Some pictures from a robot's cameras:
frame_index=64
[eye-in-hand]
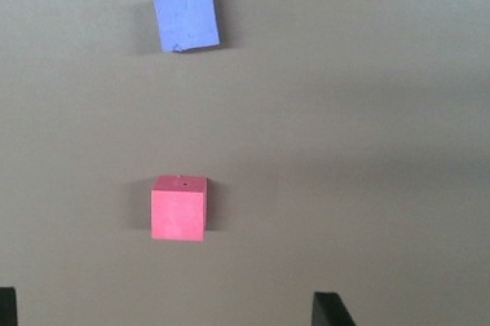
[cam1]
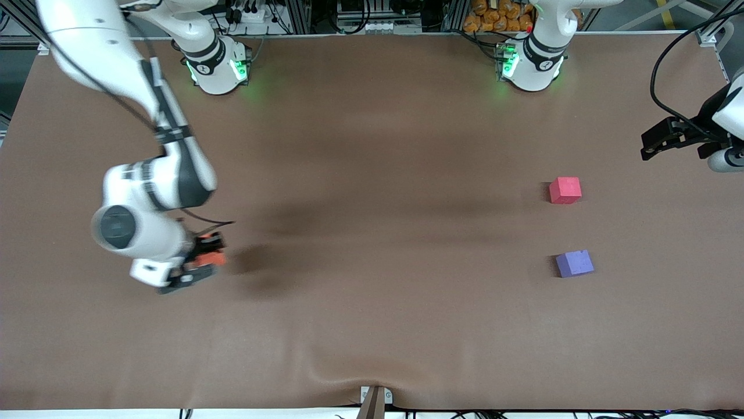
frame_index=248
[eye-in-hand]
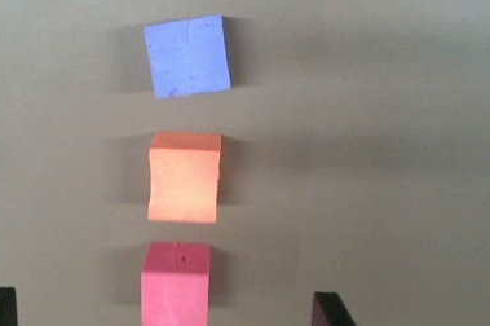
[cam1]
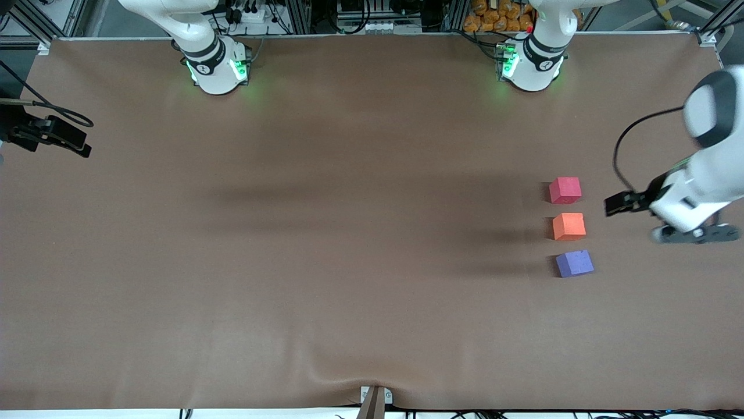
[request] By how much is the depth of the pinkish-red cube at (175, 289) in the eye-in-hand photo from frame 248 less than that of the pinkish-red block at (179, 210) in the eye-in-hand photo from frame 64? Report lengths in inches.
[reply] 5.1 in
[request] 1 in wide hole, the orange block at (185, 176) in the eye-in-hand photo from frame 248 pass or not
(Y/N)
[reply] N
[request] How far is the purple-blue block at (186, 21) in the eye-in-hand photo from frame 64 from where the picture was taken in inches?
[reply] 21.0 in
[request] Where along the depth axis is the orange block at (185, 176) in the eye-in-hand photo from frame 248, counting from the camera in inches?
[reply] 16.5 in
